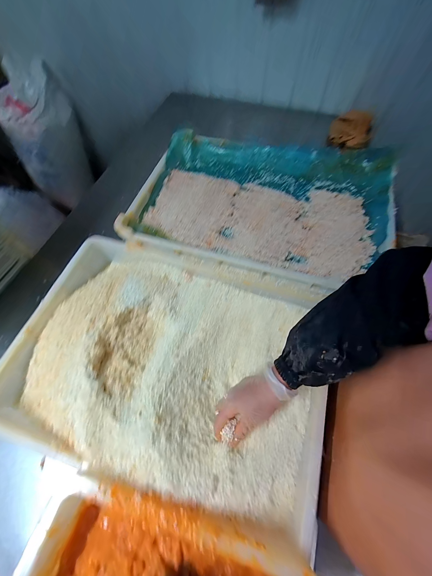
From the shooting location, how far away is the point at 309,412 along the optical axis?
0.403m

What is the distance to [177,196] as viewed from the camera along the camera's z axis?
24.09 inches

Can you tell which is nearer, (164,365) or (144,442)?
(144,442)

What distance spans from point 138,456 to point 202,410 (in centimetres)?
12.8

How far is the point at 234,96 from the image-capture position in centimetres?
201.5

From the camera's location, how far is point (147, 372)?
458 millimetres

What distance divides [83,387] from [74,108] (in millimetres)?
2459

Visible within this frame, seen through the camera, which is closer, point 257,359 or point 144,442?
point 144,442

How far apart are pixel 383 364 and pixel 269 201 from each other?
469mm

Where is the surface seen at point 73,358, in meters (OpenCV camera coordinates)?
(-0.273, 0.135, 0.428)

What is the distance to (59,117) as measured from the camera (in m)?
1.802

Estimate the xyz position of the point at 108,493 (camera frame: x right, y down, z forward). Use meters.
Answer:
(-0.160, 0.305, 0.333)

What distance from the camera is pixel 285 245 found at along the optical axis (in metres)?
0.541

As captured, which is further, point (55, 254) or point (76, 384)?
point (55, 254)

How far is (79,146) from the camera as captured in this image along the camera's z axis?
2099mm

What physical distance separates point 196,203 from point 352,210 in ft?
1.429

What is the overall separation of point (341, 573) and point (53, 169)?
2.928m

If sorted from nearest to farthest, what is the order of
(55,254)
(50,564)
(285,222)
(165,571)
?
(50,564) → (165,571) → (285,222) → (55,254)

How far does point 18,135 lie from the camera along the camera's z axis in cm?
176.2

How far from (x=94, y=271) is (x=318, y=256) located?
1.851 feet

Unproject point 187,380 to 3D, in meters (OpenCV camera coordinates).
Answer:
(-0.059, 0.190, 0.459)

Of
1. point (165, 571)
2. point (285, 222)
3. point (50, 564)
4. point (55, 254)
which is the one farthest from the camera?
point (55, 254)

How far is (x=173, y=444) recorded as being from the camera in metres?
0.371
